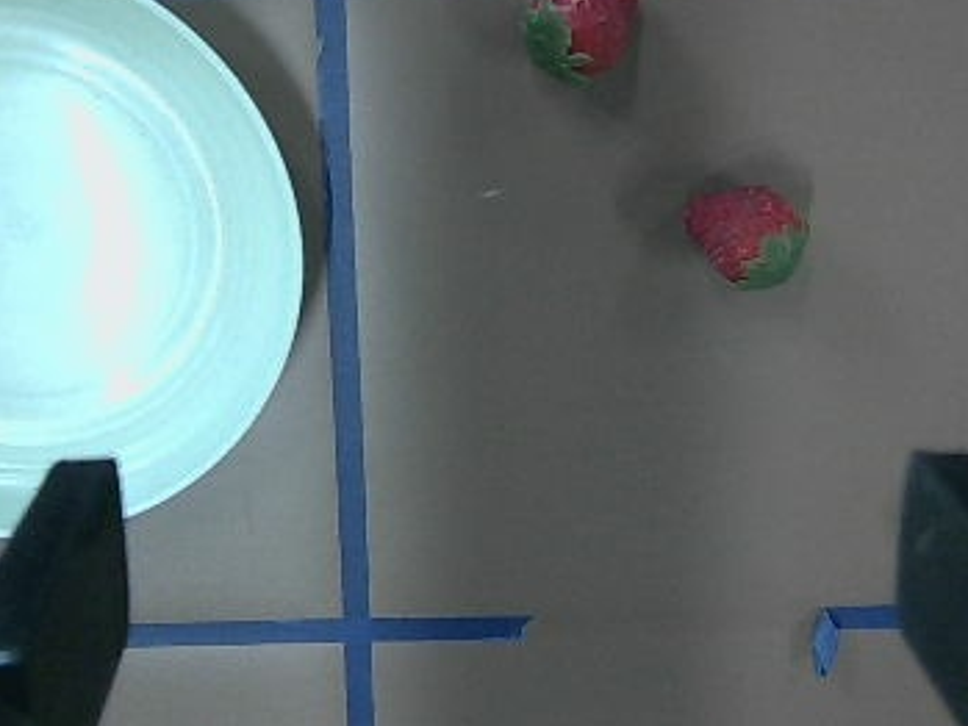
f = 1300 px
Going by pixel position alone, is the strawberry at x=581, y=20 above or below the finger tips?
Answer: above
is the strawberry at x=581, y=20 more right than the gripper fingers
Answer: yes
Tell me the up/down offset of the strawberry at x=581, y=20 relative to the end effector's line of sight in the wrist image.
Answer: up 3.7 cm
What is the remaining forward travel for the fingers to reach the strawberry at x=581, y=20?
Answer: 23.3 cm
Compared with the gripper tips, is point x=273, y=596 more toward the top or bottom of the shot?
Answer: bottom
